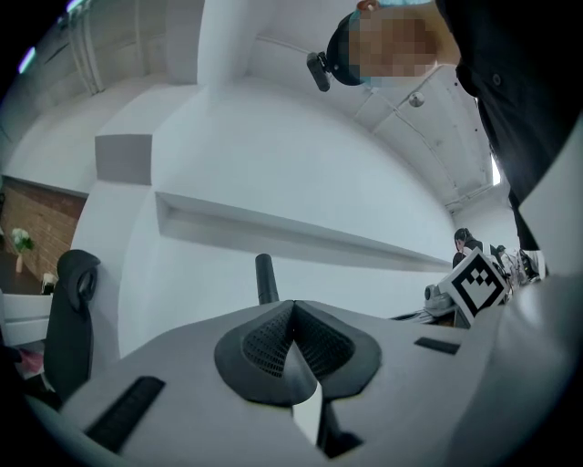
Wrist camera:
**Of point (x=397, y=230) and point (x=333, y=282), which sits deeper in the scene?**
point (x=397, y=230)

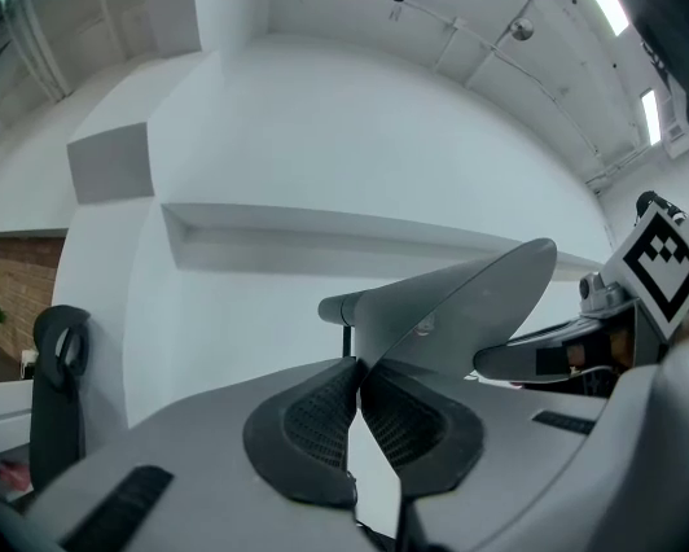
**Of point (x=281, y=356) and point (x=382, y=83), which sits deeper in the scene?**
point (x=382, y=83)

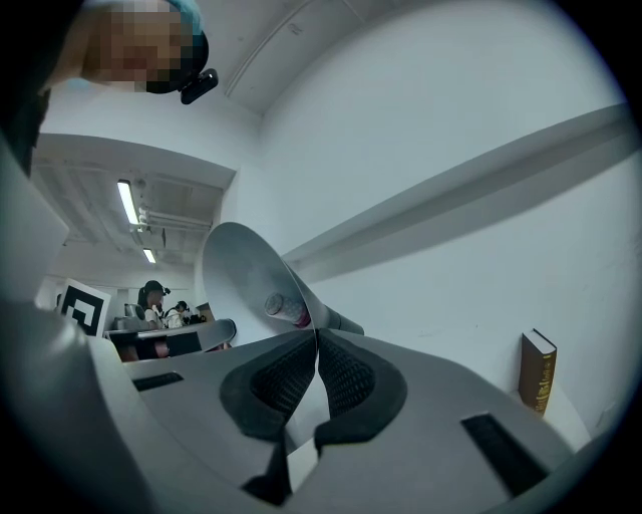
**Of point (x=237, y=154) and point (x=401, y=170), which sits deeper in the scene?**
point (x=237, y=154)

